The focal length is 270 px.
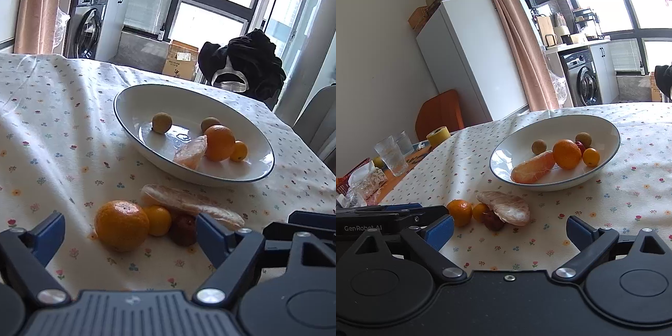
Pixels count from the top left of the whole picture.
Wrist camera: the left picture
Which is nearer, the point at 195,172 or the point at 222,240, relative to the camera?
the point at 222,240

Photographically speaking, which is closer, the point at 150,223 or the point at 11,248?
the point at 11,248

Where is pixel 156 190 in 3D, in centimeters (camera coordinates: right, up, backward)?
(-1.0, -1.9, -22.6)

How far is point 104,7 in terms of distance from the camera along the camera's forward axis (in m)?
1.808

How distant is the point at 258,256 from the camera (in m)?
0.090

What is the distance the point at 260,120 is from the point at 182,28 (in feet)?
8.352

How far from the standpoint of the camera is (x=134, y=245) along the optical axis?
0.188 metres

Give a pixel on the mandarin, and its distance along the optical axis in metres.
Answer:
(122, 225), 0.182 metres

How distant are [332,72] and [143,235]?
56.18 inches

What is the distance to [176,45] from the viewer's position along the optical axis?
7.678 ft

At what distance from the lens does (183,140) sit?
0.348m

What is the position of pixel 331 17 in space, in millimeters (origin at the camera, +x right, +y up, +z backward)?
(842, 711, -1005)

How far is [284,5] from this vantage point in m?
1.795

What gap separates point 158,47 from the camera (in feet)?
8.839

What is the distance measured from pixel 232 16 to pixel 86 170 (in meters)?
2.816

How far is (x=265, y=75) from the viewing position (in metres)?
1.186

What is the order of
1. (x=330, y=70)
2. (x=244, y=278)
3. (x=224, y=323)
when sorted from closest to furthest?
(x=224, y=323)
(x=244, y=278)
(x=330, y=70)

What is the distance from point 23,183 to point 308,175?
40.1 centimetres
